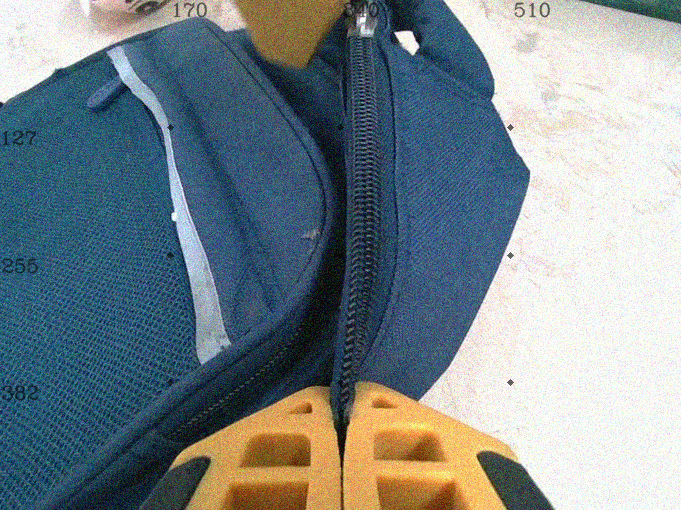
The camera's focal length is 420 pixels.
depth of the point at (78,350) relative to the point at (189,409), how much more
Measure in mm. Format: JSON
{"estimate_mm": 27}
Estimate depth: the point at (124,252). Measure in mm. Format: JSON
{"estimate_mm": 157}
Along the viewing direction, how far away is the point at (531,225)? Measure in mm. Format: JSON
{"estimate_mm": 216}
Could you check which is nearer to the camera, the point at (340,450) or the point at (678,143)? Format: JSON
{"estimate": "point at (340,450)"}
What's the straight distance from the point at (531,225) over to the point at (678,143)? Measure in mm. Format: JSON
{"estimate_mm": 96}
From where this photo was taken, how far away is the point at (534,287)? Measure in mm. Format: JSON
{"estimate_mm": 199}
